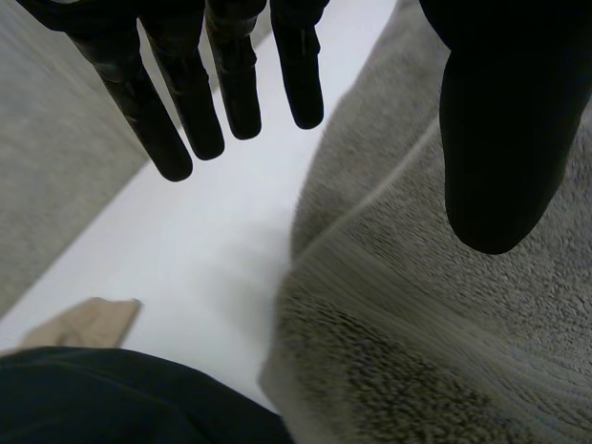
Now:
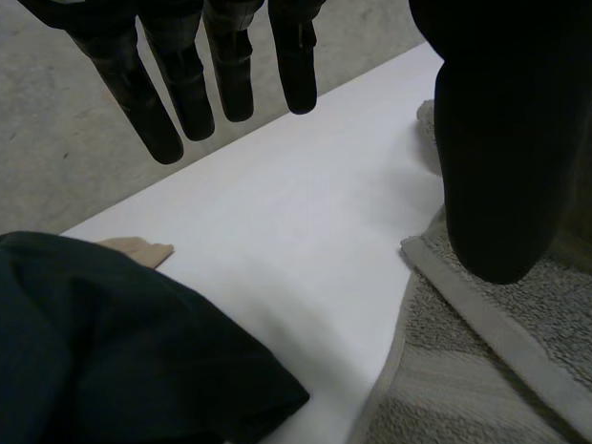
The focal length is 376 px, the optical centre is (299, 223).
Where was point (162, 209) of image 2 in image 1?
[113, 249]
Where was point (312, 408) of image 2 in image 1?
out of view
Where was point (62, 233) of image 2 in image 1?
[10, 312]
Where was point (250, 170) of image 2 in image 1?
[199, 170]
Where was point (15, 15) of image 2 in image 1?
out of view
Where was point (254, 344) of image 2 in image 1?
[279, 438]
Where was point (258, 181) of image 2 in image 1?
[213, 183]
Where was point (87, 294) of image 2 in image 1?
out of view
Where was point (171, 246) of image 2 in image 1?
[136, 301]
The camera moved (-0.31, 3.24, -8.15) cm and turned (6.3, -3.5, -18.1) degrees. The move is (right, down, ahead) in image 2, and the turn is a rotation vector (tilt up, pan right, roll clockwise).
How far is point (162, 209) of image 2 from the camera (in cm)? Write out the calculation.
Match in image 1: (113, 249)
Lens distortion: small
With the camera's turn undone = (113, 249) rotated by (-6.3, 3.5, 18.1) degrees = (134, 234)
Disparity in x = 134 - 162 = -28 px
Pixels from centre = 134 - 299 = -165 px
Depth = (focal length * move right - pixels from centre * move ahead) / disparity = (376 * (-0.31) - (-165) * (-8.15)) / (-28) = (-116.56 - 1344.75) / (-28) = -1461.31 / (-28) = 52.2 cm
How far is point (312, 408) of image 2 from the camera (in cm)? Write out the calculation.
Match in image 1: out of view, so can't triangulate
Depth by eye ~ 20.7 cm
